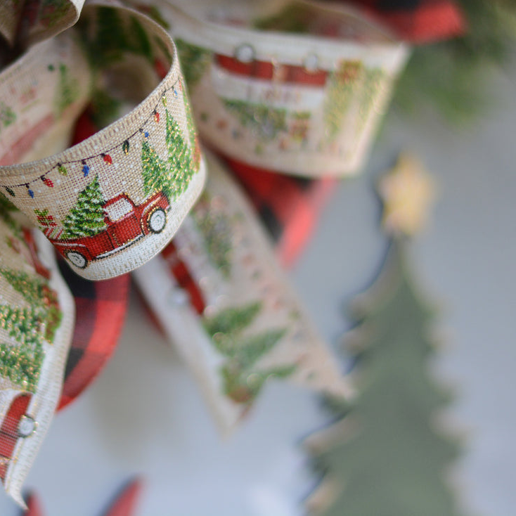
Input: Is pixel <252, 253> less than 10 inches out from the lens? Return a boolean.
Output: false
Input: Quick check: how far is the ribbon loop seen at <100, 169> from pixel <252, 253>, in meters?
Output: 0.149
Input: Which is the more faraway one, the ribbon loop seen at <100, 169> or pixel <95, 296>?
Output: pixel <95, 296>
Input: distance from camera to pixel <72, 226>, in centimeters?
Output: 29.9
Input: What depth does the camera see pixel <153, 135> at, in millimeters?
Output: 300
